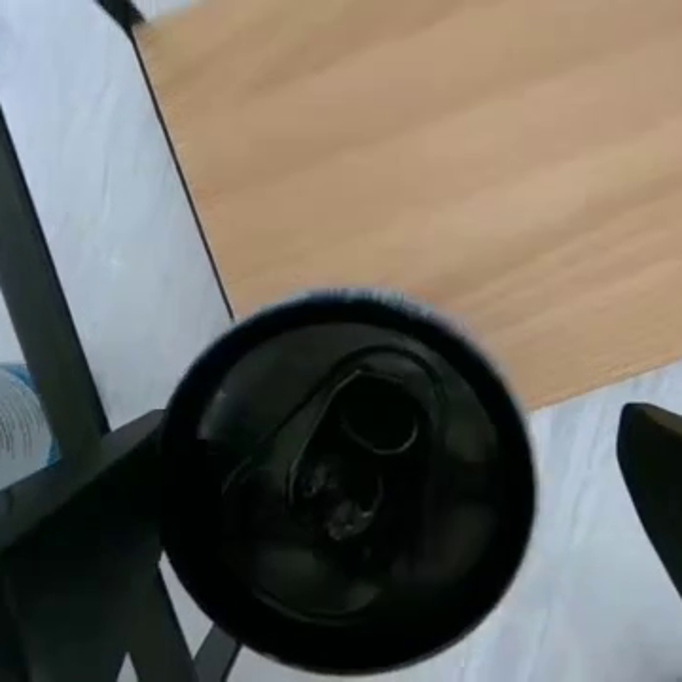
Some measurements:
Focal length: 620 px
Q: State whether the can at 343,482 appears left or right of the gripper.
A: Left.
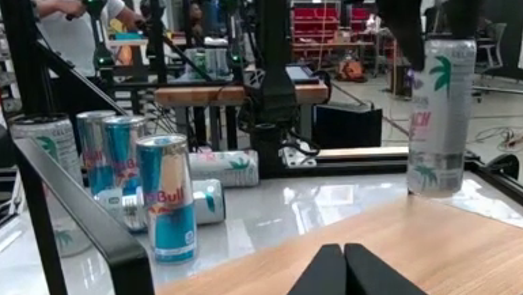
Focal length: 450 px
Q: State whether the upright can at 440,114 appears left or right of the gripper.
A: Right.
